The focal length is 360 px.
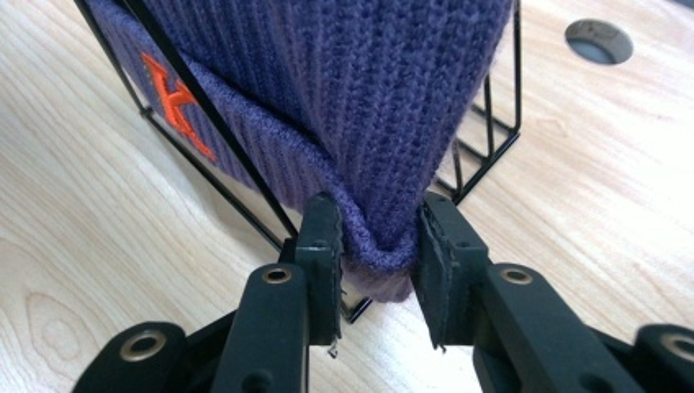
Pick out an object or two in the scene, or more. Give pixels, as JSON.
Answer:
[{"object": "rolled brim", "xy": [287, 156]}]

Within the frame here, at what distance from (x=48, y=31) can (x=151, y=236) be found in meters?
0.202

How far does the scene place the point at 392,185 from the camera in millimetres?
77

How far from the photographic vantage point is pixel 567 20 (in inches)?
11.06

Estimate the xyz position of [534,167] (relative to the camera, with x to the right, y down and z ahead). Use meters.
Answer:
(0.117, -0.018, 0.220)

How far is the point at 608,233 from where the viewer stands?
20.1 centimetres

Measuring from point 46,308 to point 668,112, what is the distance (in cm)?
39.5

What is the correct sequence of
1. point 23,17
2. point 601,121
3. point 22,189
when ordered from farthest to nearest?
point 23,17 → point 601,121 → point 22,189

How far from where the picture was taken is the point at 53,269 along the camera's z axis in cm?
19.0

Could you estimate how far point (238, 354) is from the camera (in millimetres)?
49

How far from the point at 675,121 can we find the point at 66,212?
0.389 m

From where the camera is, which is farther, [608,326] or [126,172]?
[126,172]

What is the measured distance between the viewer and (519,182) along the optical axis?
0.216 m

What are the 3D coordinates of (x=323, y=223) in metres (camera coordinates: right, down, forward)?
(-0.005, 0.006, 0.080)

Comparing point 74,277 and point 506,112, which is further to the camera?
point 506,112

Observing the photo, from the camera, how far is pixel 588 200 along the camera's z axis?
0.211m

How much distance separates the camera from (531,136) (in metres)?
0.231

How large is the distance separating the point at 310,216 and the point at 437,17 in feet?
0.159
